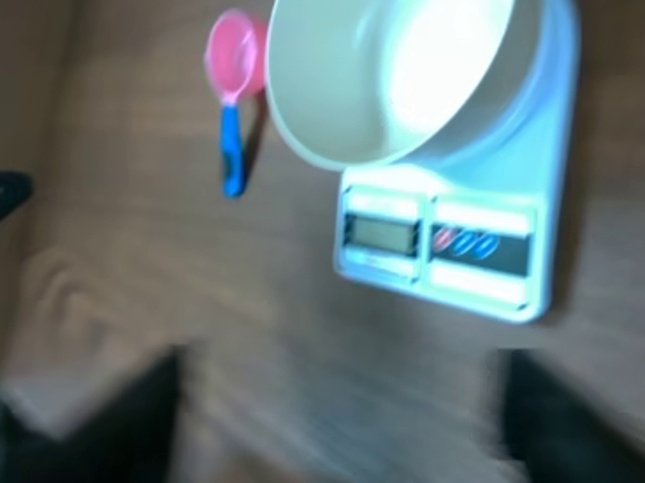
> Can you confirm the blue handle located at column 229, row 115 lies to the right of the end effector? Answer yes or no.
No.
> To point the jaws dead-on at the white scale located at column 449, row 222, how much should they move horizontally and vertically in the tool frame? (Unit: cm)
Go 5.6 cm right and 9.9 cm down.
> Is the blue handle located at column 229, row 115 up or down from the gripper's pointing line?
Move the gripper down.
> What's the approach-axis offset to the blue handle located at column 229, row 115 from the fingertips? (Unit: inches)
That'd be 16.1 in.
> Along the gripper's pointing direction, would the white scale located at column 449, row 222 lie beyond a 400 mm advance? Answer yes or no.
No.
